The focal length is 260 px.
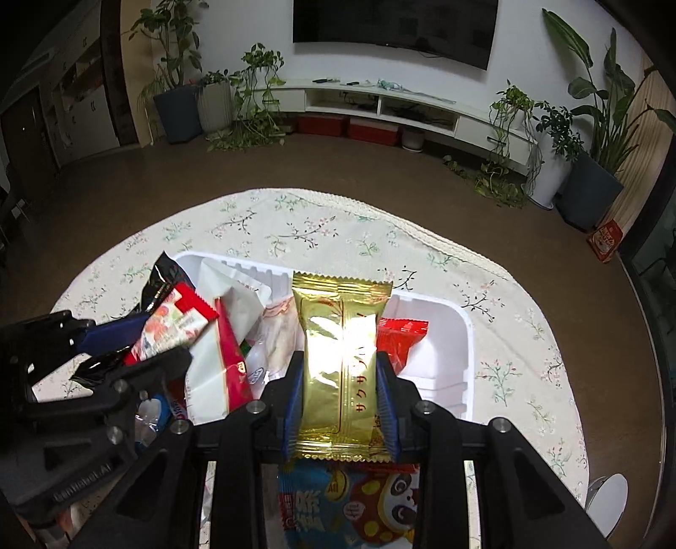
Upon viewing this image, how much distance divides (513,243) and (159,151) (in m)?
2.73

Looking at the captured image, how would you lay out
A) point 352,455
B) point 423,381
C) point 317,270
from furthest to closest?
point 317,270 → point 423,381 → point 352,455

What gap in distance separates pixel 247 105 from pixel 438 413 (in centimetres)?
199.0

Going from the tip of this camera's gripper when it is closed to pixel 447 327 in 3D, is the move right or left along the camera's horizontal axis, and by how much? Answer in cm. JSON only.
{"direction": "right", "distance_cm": 8.3}

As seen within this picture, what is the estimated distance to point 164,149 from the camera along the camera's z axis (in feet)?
5.47

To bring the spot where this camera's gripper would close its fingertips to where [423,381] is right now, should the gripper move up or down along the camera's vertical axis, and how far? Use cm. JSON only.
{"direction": "down", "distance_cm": 2.9}

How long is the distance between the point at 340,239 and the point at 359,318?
0.497 ft

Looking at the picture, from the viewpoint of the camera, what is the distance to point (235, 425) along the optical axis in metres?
0.07

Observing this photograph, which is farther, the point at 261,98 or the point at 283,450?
the point at 261,98

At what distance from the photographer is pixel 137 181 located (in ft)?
4.47

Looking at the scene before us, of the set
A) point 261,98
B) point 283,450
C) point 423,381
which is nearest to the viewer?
point 283,450

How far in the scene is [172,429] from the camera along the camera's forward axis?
6.1 cm

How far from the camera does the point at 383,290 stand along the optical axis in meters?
0.13

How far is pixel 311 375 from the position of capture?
0.361 feet

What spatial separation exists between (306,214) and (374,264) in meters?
0.10

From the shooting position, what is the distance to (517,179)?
4.479 ft

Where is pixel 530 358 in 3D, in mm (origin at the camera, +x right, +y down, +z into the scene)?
(179, 62, 188)

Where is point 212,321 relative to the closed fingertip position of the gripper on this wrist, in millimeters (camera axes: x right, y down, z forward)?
(-72, -21, 5)

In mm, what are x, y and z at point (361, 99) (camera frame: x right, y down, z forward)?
(154, -1316, 1396)

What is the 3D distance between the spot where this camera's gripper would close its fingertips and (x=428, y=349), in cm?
9.5

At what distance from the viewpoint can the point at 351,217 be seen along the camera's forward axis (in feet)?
0.92

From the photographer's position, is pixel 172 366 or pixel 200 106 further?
pixel 200 106

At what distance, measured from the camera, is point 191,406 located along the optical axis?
0.392 ft

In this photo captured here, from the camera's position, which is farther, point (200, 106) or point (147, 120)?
point (147, 120)

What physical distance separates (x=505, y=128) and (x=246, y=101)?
5.539ft

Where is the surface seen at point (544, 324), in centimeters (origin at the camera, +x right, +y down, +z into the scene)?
(21.8, 3.4, 20.8)

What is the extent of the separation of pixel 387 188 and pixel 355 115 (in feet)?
2.18
